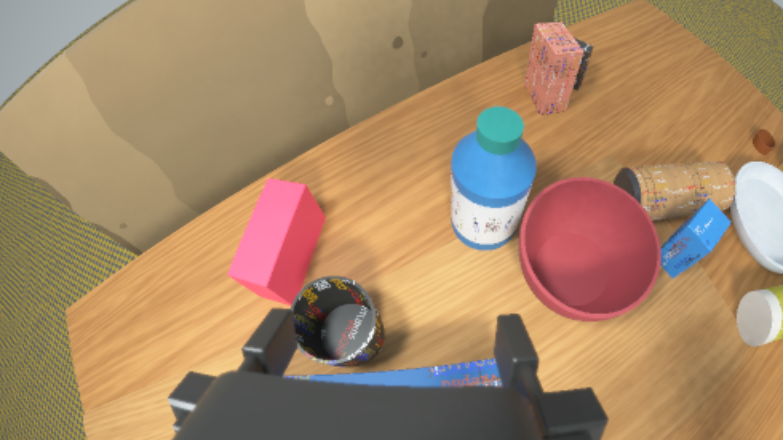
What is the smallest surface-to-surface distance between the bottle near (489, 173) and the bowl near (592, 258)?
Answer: roughly 4 millimeters
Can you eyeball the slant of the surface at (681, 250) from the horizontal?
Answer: roughly 90 deg
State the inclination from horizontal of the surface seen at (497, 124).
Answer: roughly 0 deg
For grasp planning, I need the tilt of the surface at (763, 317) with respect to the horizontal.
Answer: roughly 89 deg
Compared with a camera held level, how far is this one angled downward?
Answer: roughly 62 deg
